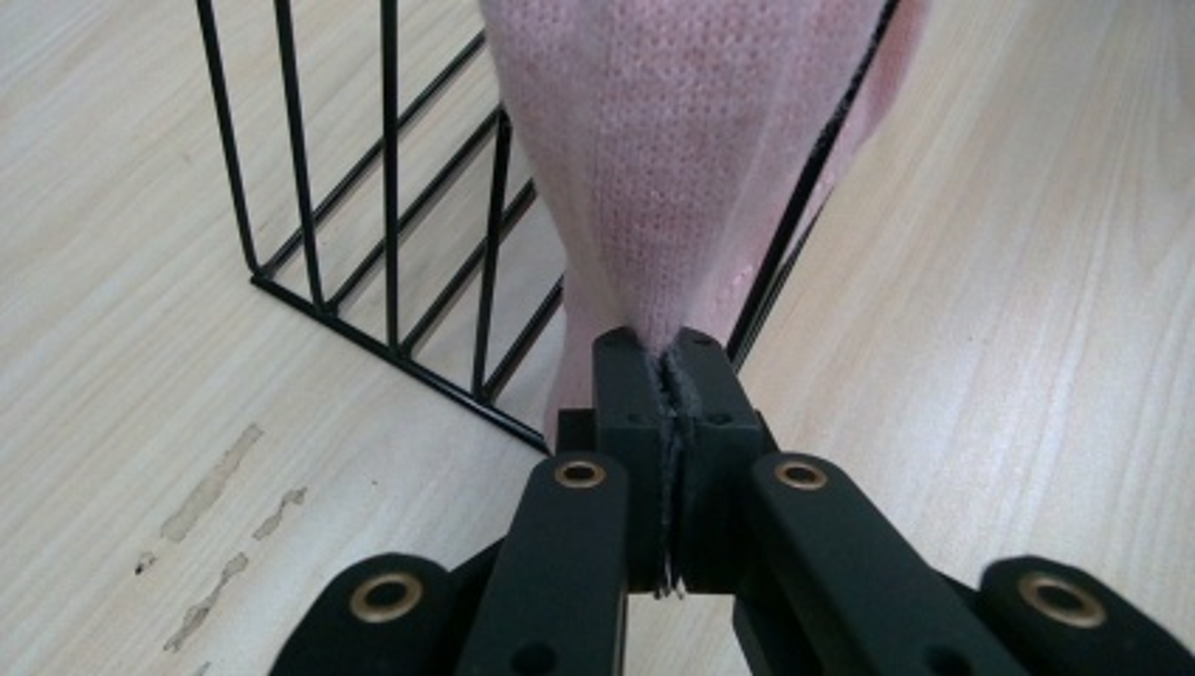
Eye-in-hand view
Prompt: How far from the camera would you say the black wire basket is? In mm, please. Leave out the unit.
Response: 207

